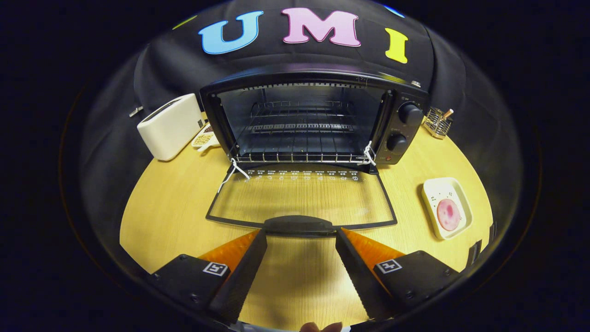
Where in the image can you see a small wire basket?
(438, 122)

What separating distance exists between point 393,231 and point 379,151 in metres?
0.162

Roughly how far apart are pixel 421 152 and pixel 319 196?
0.327 m

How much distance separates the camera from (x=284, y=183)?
27.3 centimetres

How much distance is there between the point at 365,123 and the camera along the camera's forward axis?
247mm

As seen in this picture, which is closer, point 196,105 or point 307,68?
point 307,68

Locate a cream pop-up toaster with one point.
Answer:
[169,125]

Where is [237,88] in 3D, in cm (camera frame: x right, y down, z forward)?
(-7.9, -12.3, 15.3)

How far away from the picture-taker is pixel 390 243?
0.184 meters

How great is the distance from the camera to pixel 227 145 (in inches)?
9.71

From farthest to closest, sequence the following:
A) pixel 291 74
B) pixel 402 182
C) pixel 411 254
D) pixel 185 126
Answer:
pixel 185 126, pixel 402 182, pixel 291 74, pixel 411 254

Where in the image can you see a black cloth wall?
(461, 92)

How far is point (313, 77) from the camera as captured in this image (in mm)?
142

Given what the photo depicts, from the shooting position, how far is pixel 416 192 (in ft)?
0.784

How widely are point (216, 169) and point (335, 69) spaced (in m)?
0.315

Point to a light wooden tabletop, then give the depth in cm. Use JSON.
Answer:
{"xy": [175, 203], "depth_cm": 24.5}

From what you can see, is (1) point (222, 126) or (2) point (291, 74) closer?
(2) point (291, 74)

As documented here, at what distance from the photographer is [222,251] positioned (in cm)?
9.1

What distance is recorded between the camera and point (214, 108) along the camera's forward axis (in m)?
0.181

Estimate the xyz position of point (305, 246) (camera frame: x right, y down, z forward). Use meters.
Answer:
(0.009, 0.121, 0.191)

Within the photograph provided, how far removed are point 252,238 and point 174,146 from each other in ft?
1.326
